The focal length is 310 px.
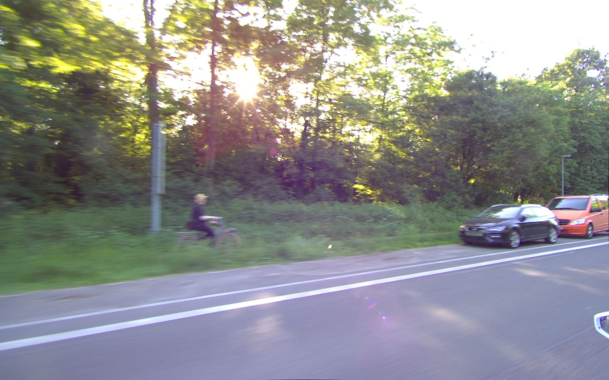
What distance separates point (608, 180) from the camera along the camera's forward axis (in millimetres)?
31204

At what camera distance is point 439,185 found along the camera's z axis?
67.9ft

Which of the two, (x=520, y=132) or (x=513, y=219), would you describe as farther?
(x=520, y=132)

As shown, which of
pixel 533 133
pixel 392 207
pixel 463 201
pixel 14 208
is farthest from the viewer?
pixel 463 201

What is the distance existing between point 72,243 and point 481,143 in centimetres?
2200

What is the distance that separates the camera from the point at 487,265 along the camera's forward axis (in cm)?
710

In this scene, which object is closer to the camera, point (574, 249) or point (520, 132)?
point (574, 249)

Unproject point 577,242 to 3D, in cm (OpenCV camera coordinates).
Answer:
(957, 171, 1104)

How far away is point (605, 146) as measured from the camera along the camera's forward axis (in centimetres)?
3018

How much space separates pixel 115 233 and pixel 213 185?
948 cm

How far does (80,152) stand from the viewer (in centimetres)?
1618

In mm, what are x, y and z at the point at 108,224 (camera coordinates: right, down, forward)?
(-7128, 1128, 11223)

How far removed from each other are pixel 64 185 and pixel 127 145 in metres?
12.1

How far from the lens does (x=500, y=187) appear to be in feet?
76.4

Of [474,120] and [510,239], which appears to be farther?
[474,120]

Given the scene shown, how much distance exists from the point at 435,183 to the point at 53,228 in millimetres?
23208

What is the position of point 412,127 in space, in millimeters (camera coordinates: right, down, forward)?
(8701, -5175, 25770)

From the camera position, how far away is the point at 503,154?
18577 millimetres

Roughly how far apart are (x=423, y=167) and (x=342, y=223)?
1072 centimetres

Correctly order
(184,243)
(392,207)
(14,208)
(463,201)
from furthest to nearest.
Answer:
(463,201) → (392,207) → (14,208) → (184,243)

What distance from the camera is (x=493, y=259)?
793 cm

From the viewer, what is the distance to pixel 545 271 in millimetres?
6510

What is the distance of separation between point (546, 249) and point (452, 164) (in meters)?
14.3
